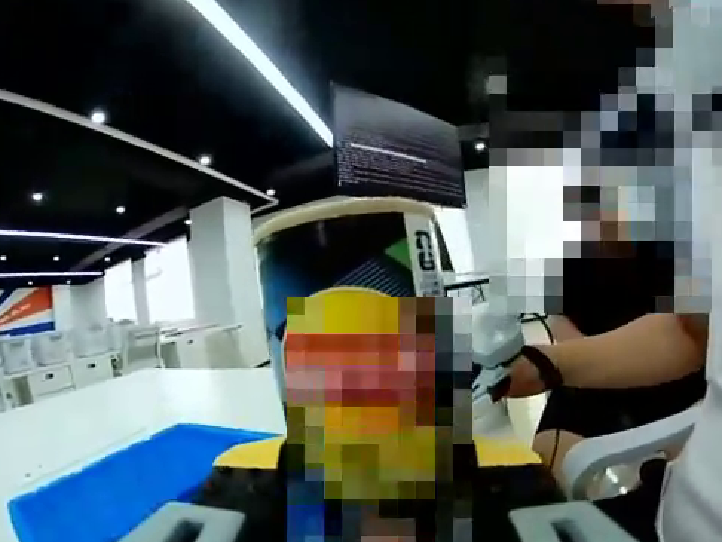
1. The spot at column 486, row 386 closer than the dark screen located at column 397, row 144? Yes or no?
Yes
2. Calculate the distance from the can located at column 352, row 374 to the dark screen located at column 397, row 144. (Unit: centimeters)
97.0 cm
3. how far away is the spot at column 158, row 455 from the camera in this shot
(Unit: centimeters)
21.2 cm
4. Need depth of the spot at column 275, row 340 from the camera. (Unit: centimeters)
9.6 cm
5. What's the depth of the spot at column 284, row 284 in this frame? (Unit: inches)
3.8 in
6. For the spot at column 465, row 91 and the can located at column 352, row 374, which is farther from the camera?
The spot at column 465, row 91
